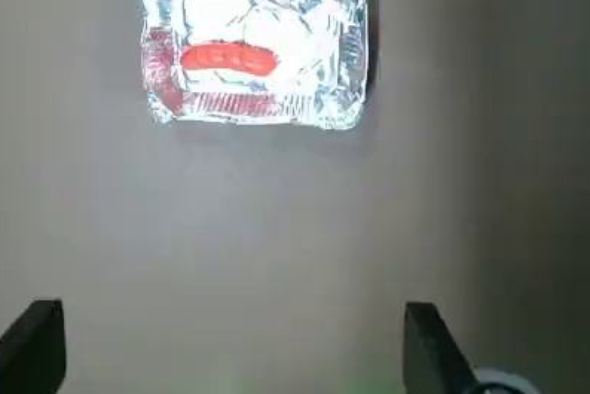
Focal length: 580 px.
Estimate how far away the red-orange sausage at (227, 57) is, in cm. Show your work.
Real span ≈ 10.0 cm
Edges: (182, 53), (277, 62)
Apparent span = sqrt((277 - 182)^2 + (62 - 53)^2) = 95 px
Depth = focal length * real span / apparent span = 580 * 10.0 / 95 = 61.1 cm
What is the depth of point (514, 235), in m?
0.63
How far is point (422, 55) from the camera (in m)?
0.60
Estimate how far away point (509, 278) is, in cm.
64.5
